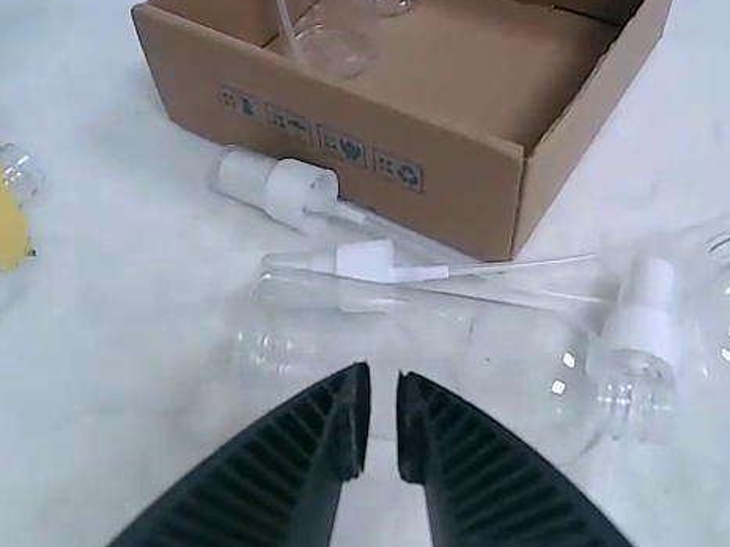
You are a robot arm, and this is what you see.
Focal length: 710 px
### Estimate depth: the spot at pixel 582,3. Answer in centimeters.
Somewhere near 31.2 cm.

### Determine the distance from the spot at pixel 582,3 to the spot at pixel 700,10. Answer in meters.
~0.060 m

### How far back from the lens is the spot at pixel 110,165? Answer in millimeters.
Depth: 289 mm.

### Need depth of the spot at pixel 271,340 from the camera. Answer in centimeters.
Maybe 23.2 cm.

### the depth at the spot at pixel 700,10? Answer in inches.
It's 12.6 in away.

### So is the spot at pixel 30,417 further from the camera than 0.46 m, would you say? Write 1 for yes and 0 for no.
0

